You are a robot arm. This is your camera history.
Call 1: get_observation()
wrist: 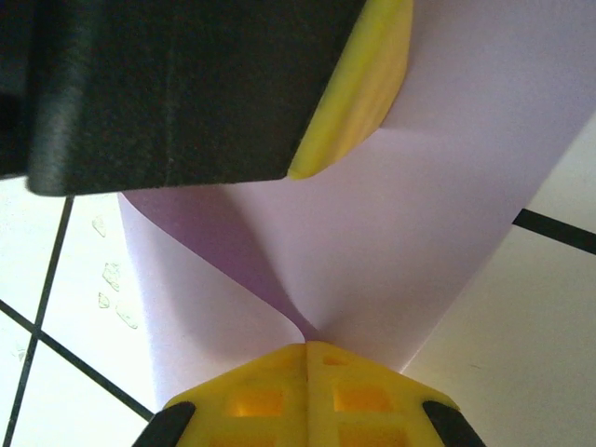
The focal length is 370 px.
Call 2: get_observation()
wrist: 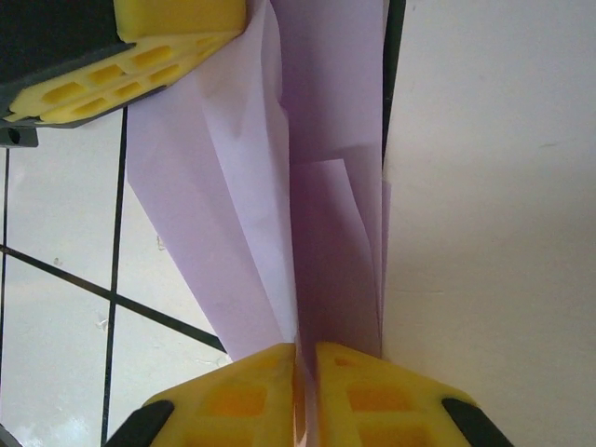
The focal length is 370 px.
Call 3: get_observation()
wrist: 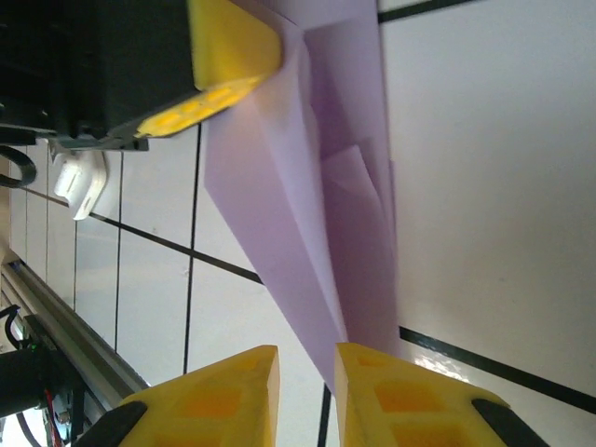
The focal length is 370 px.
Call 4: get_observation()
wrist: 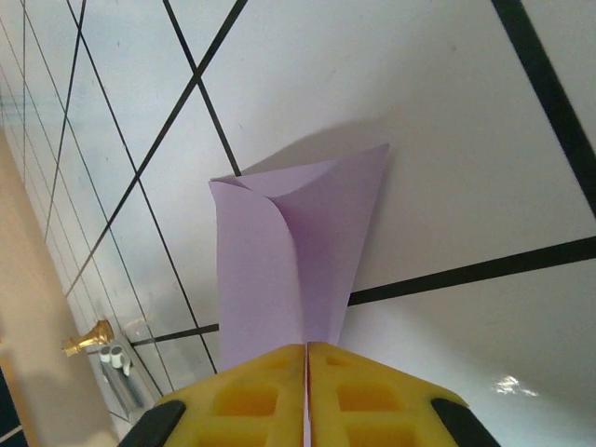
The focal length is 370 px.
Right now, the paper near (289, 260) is 4.7 cm from the gripper tips.
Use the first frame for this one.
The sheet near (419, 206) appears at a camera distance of 8.6 cm.
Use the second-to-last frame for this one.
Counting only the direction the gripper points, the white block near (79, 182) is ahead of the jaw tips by 20.2 cm.
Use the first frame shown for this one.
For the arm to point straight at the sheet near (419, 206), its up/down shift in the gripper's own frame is 3.8 cm up.
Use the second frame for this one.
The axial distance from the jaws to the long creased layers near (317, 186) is 2.2 cm.
